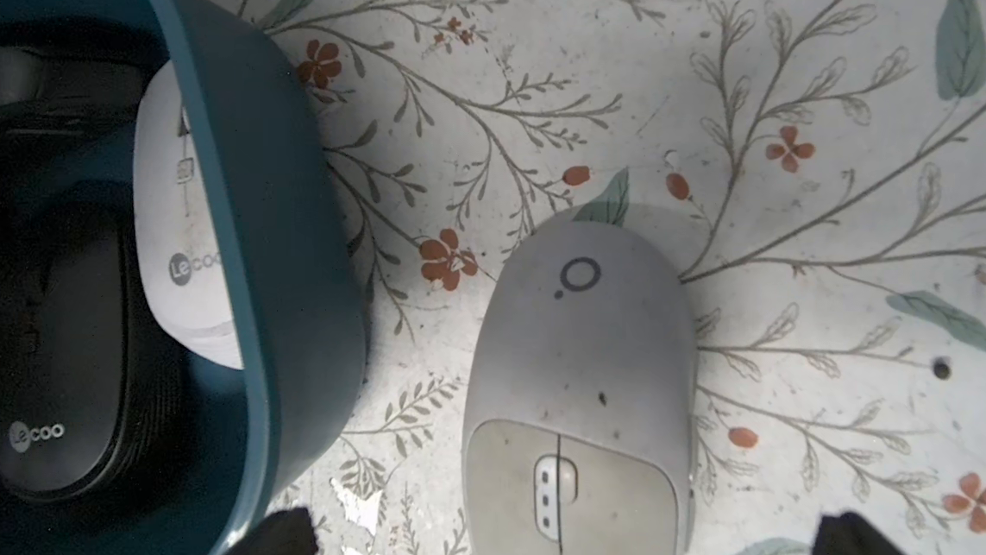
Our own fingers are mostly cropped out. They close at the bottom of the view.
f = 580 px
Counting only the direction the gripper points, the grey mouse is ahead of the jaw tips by 4 cm.
